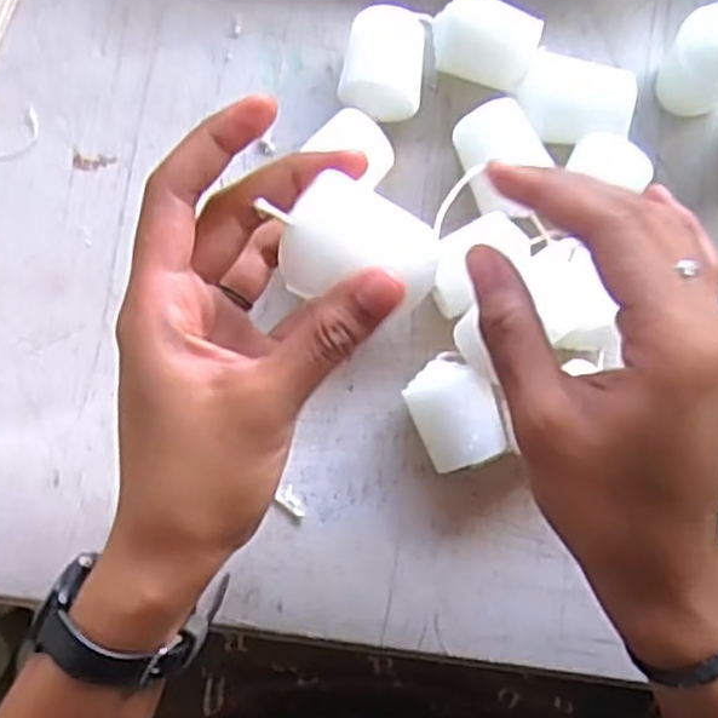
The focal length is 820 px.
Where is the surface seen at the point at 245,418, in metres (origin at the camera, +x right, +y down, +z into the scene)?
(-0.035, 0.019, 0.257)

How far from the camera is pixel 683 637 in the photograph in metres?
0.256

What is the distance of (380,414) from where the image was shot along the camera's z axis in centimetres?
39.1

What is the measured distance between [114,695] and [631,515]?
7.35 inches

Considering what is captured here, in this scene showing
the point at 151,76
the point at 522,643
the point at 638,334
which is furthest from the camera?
the point at 151,76

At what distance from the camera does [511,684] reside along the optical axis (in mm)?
448

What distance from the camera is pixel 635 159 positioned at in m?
0.384

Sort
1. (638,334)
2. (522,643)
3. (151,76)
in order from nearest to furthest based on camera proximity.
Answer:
(638,334)
(522,643)
(151,76)

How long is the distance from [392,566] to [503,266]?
17.6 centimetres

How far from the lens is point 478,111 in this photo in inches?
15.21

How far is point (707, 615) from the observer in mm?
255

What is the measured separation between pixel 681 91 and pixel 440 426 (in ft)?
0.649

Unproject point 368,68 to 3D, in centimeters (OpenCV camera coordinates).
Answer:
(0.5, -13.6, 38.8)

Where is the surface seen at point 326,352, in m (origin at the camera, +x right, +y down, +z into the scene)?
(-0.010, -0.002, 0.255)

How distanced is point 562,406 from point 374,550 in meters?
0.163

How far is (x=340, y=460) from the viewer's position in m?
0.387

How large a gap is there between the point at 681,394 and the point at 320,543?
0.201m

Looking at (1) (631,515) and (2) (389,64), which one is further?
(2) (389,64)

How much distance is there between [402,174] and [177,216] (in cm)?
17.0

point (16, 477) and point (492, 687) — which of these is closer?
point (16, 477)

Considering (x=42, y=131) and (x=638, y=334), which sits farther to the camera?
(x=42, y=131)

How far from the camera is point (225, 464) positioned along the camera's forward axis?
25.6cm

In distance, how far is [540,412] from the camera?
0.812ft
